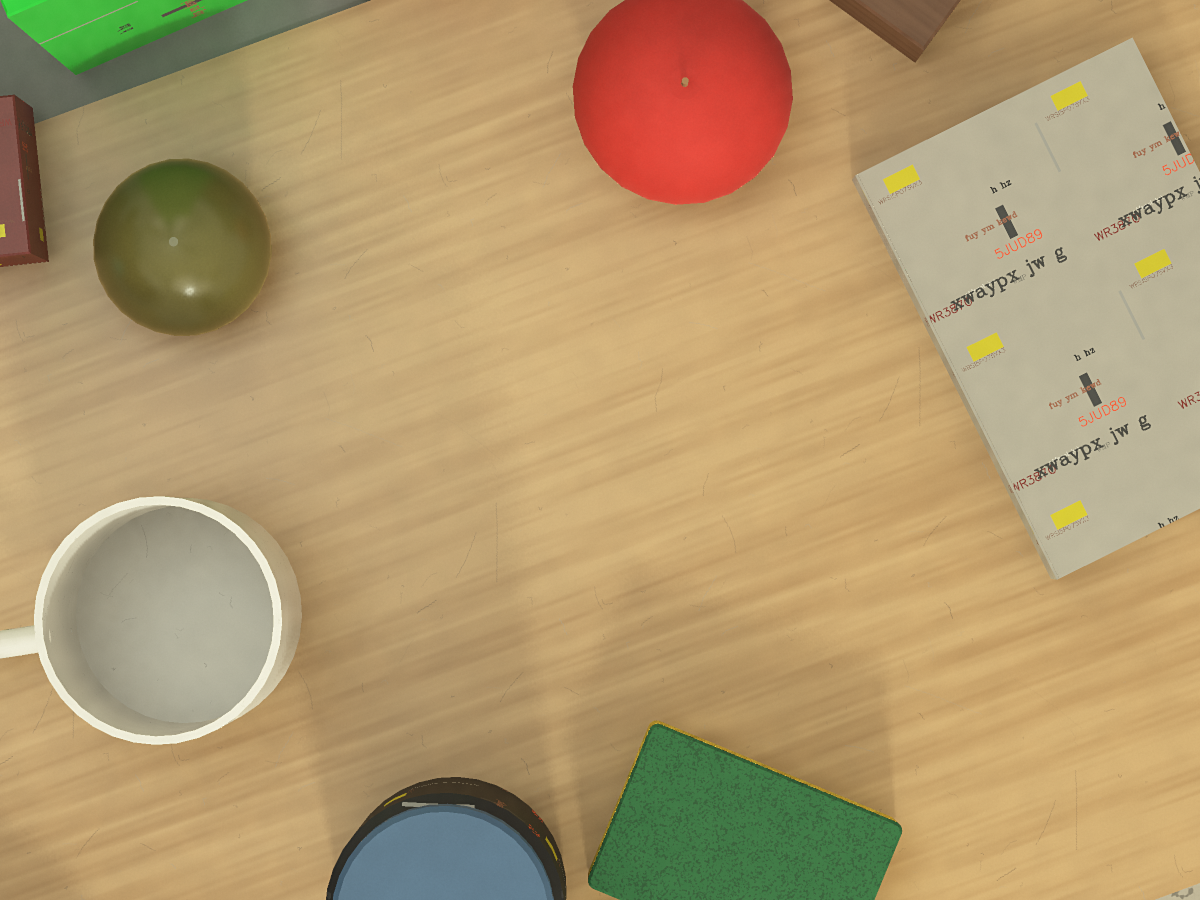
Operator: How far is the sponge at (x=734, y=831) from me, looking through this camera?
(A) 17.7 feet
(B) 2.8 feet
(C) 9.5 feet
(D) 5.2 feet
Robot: D
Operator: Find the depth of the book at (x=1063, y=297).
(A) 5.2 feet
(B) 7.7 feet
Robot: A
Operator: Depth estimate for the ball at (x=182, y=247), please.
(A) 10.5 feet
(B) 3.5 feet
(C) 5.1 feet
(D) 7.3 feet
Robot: C
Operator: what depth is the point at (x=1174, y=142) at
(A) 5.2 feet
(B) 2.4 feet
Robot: A
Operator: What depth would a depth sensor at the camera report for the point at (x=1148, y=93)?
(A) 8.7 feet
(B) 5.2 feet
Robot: B
